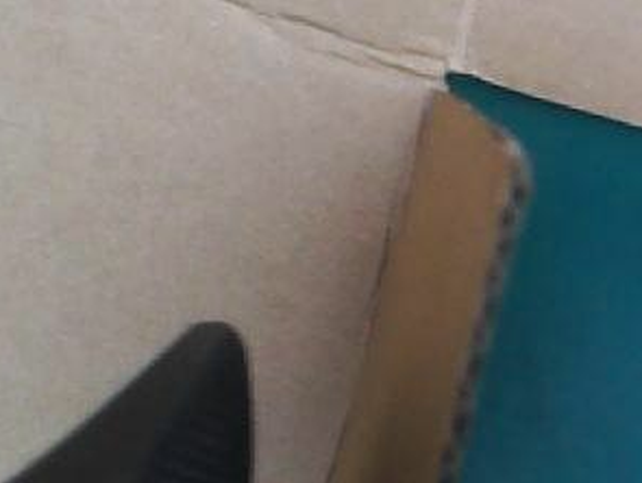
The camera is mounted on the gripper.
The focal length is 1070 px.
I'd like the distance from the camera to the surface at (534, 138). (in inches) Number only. 6.2
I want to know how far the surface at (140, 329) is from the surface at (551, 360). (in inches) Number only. 2.7
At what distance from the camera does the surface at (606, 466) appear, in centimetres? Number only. 17.0
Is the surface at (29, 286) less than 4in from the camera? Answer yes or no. no
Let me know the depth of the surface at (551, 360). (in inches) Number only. 6.6
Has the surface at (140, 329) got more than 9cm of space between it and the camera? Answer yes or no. yes
